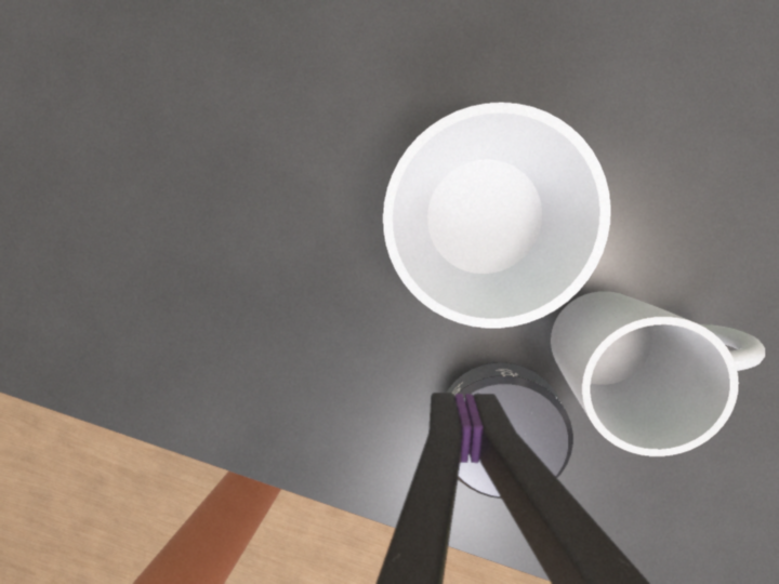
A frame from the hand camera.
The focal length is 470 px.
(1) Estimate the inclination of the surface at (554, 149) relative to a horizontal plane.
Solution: Approx. 79°.
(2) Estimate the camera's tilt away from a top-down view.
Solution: Approx. 12°.
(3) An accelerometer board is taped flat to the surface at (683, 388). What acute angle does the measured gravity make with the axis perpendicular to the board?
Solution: Approx. 89°.
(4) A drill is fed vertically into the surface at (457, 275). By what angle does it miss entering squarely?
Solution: Approx. 75°.
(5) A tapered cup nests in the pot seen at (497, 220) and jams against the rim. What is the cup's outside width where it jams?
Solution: Approx. 10.4 cm.
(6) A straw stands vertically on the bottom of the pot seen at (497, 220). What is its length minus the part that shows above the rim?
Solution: Approx. 7.0 cm.
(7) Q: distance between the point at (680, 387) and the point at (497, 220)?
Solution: Approx. 14.4 cm.
